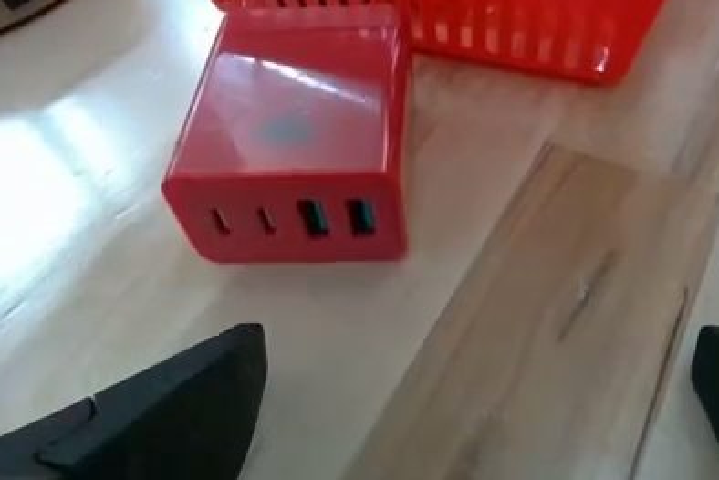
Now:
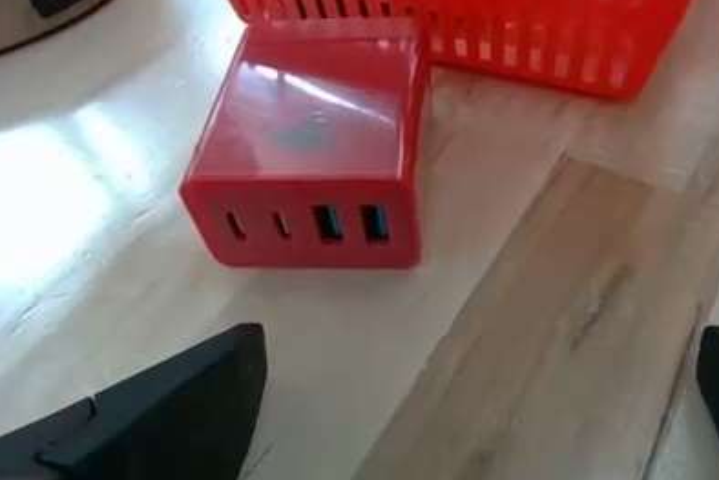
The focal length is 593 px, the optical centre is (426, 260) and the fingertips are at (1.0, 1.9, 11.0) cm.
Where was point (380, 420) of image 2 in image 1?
[369, 413]
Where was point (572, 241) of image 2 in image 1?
[557, 229]
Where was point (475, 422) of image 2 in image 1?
[466, 413]
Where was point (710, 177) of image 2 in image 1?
[694, 161]
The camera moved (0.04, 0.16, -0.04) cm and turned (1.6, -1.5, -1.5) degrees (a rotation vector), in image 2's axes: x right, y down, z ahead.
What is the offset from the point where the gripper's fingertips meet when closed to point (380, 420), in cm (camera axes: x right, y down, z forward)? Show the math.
Same point in image 1: (369, 413)
Lens distortion: small
Corrected for the turn = (369, 413) rotated by (-1.6, 1.5, 1.5) degrees = (380, 429)
Shift in y = 429 - 420 = 9 px, too small to triangulate
Depth by eye ~ 9.5 cm
Right of the camera = (x - centre x) * depth / focal length = (380 - 426) * 9.5 / 593 = -0.7 cm
Down from the camera = (y - centre y) * depth / focal length = (420 - 260) * 9.5 / 593 = 2.6 cm
From the fingertips = (right, down, depth) - fingertips = (-0.7, 2.6, 9.5) - (1.0, 1.9, 11.0) = (-1.7, 0.7, -1.5) cm
Is that point where the fingertips would close? yes
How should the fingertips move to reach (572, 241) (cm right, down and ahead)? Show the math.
Same point in image 1: (557, 229)
Lens distortion: small
Corrected for the turn = (557, 229) rotated by (-1.6, 1.5, 1.5) degrees = (574, 249)
Shift in y = 249 - 241 = 8 px, too small to triangulate
Depth by eye ~ 11.4 cm
Right of the camera = (x - centre x) * depth / focal length = (572 - 426) * 11.4 / 593 = 2.8 cm
Down from the camera = (y - centre y) * depth / focal length = (241 - 260) * 11.4 / 593 = -0.4 cm
From the fingertips = (right, down, depth) - fingertips = (2.8, -0.4, 11.4) - (1.0, 1.9, 11.0) = (1.8, -2.3, 0.4) cm
Is that point where the fingertips would close? no
